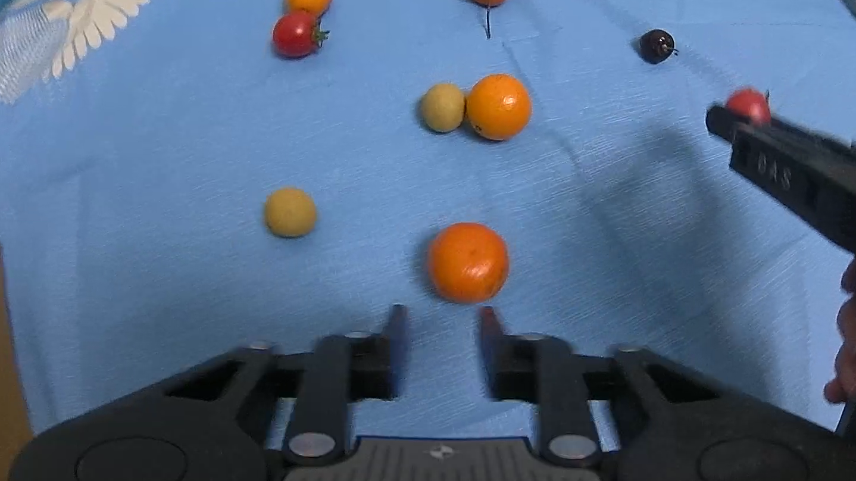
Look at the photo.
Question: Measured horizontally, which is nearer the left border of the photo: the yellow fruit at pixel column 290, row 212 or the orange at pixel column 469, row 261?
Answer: The yellow fruit

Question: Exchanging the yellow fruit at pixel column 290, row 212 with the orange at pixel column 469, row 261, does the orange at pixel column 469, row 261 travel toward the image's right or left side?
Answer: Left

